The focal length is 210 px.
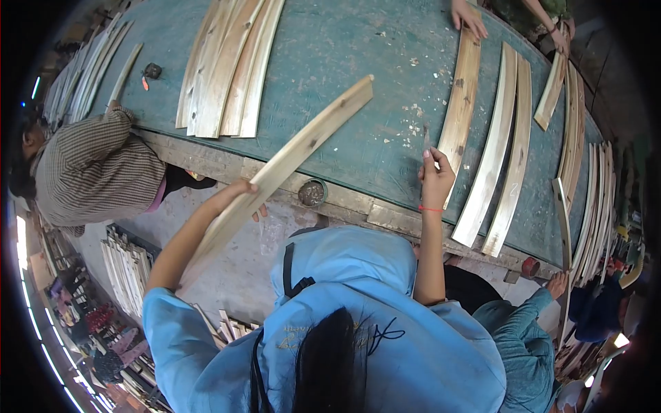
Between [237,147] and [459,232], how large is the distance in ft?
1.920

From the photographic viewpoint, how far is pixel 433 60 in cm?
44.4

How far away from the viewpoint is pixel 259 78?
0.448 meters

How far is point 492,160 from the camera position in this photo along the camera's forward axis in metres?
0.435

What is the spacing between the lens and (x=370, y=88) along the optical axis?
0.433 m

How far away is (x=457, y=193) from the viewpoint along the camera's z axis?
49.0 centimetres

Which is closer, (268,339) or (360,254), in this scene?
(268,339)

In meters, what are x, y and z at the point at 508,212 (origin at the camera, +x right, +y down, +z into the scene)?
(0.484, 0.015, 0.452)

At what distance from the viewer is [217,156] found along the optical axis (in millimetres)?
525

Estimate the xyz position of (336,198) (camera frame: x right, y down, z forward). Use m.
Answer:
(0.003, -0.021, 0.507)

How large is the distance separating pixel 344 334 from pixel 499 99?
2.261 feet

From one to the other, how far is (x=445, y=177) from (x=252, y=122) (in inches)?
17.61

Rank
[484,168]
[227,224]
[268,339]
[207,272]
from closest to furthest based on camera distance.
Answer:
1. [268,339]
2. [227,224]
3. [484,168]
4. [207,272]

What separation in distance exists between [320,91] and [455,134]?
35.3cm

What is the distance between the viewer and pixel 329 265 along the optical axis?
0.389 m

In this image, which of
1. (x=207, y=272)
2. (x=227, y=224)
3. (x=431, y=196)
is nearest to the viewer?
(x=431, y=196)

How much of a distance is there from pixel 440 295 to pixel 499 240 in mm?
281

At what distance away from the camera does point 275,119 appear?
19.33 inches

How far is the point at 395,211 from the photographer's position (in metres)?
0.496

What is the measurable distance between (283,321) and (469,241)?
0.460 meters

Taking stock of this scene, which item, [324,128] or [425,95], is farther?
[425,95]

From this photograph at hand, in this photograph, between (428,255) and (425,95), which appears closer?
(428,255)

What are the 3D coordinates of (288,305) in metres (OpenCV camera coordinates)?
(-0.071, 0.150, 0.294)
